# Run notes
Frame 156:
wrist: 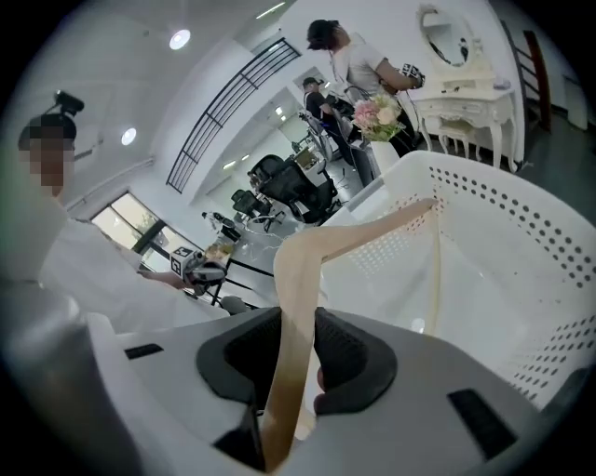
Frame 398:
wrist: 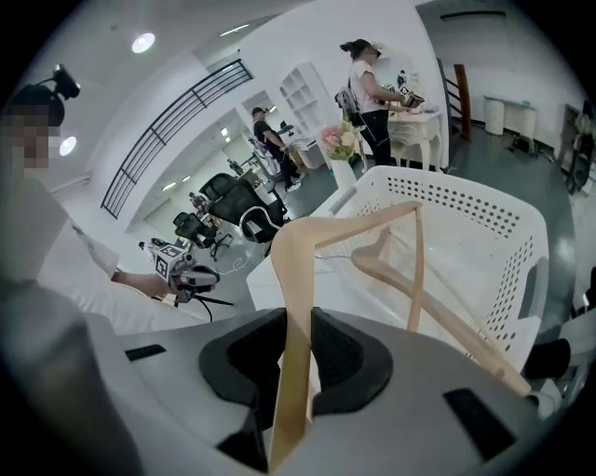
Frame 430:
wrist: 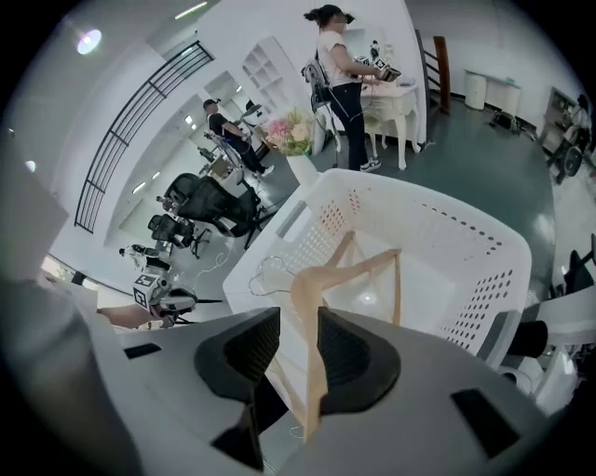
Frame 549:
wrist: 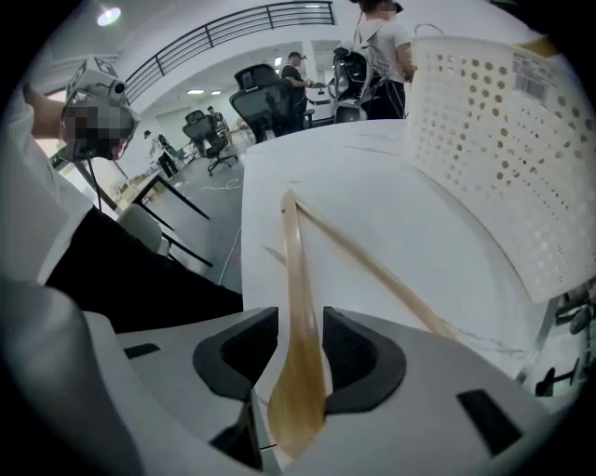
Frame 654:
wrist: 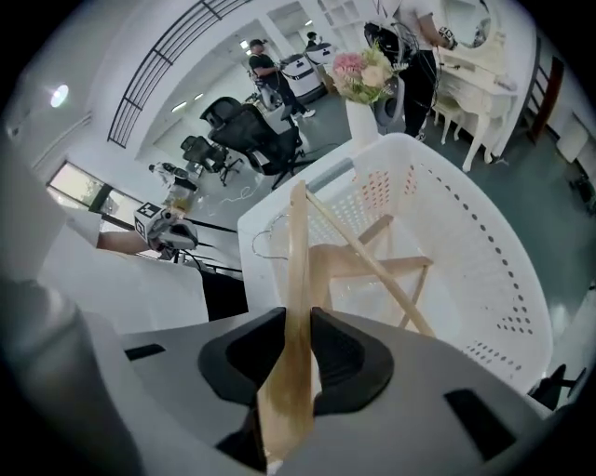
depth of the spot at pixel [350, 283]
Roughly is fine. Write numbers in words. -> Three hundred fourteen millimetres
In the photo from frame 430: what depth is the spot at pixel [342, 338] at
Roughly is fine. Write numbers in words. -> Seventy-three millimetres
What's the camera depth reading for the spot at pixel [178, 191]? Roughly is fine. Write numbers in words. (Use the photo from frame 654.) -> Three thousand four hundred fifty-nine millimetres
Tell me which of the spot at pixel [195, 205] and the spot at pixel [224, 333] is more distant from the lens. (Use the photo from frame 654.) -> The spot at pixel [195, 205]
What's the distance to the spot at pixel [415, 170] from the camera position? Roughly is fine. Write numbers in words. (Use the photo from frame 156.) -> One hundred ninety-three millimetres
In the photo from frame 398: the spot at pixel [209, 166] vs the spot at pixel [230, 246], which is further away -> The spot at pixel [209, 166]
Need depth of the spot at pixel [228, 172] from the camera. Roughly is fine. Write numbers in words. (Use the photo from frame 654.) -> Two thousand eight hundred ten millimetres
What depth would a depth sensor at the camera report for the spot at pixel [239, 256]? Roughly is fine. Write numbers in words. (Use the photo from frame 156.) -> Three thousand eight hundred three millimetres
